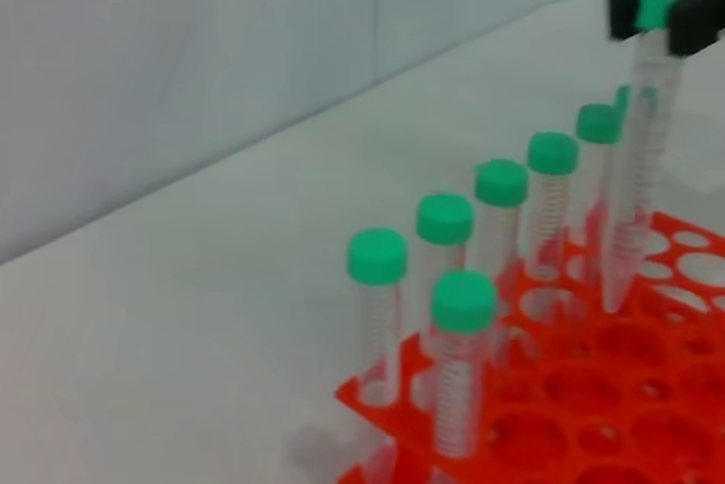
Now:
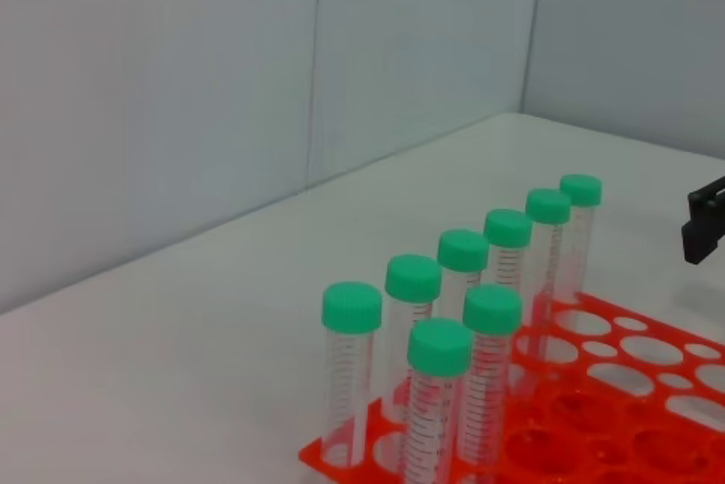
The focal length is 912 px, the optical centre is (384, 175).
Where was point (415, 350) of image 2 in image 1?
[436, 307]
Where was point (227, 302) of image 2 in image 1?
[286, 214]
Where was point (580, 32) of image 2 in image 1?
out of view
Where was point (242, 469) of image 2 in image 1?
[293, 390]
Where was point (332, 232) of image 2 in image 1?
[394, 134]
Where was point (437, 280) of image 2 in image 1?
[469, 221]
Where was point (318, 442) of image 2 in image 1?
[354, 381]
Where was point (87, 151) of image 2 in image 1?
[141, 67]
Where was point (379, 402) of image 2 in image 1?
[416, 336]
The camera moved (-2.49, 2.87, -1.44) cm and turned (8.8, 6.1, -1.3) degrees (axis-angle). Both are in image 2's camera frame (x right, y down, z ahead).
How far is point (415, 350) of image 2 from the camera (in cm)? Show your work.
In image 1: (436, 307)
Lens distortion: small
Without the rotation = (436, 307) rotated by (-8.8, -6.1, 1.3) degrees = (334, 455)
Disparity in y = 455 - 350 = 105 px
Pixels from centre = 455 - 175 = 280 px
Depth = (focal length · move down - pixels from centre · move ahead) / disparity = (912 · 2.87 - 280 · (-1.44)) / 105 = (2617.44 - (-403.2)) / 105 = 3020.64 / 105 = 28.8 cm
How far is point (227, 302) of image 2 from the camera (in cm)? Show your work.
In image 1: (286, 214)
Lens distortion: small
Without the rotation = (286, 214) rotated by (-8.8, -6.1, 1.3) degrees = (181, 355)
Disparity in y = 355 - 302 = 53 px
Pixels from centre = 355 - 175 = 180 px
Depth = (focal length · move down - pixels from centre · move ahead) / disparity = (912 · 2.87 - 180 · (-1.44)) / 53 = (2617.44 - (-259.2)) / 53 = 2876.64 / 53 = 54.3 cm
